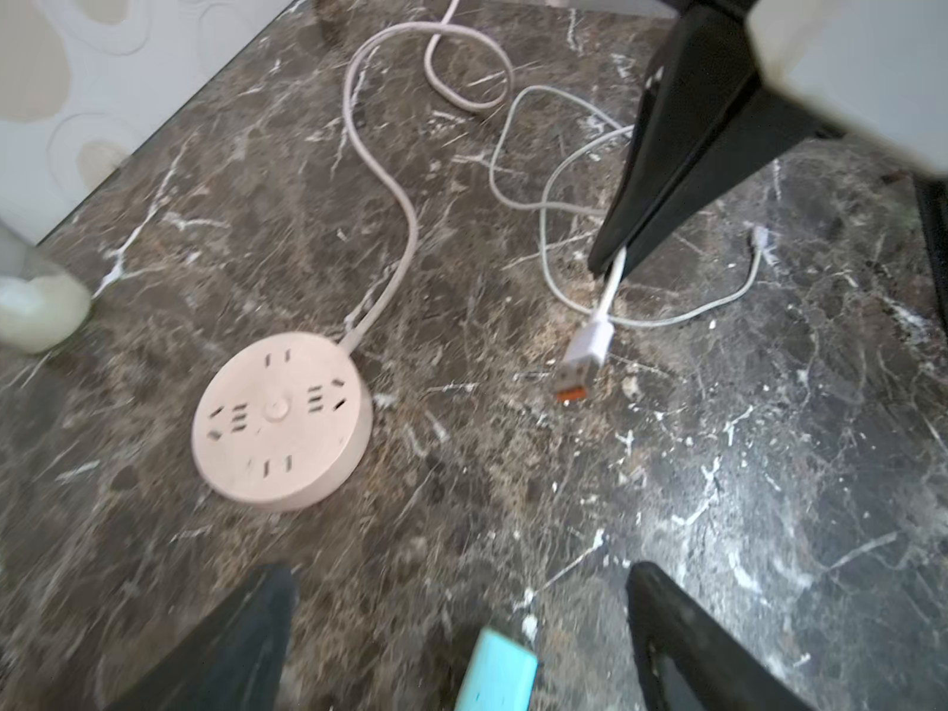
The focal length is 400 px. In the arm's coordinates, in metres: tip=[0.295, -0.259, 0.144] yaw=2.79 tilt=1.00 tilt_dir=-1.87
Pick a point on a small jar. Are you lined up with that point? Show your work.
Small jar: at (2, 302)
Spot straight below the gripper: (479, 591)
Error right in the image ≈ -0.320 m
Error up in the image ≈ 0.163 m
Image right, in the arm's axes = (cos(yaw), sin(yaw)) = (cos(2.79), sin(2.79)) = (-0.939, 0.344)
Image up, in the arm's axes = (-sin(yaw), cos(yaw)) = (-0.344, -0.939)
Move = error right * image right + error up * image up = -0.320 * (-0.939, 0.344) + 0.163 * (-0.344, -0.939) = (0.244, -0.263) m
Target = tip + move = (0.295, -0.259) + (0.244, -0.263) = (0.539, -0.522) m
Distance to move = sqrt(0.244^2 + (-0.263)^2) = 0.359 m
Lined up (within 0.02 m)? 0.359 >= 0.02, so no
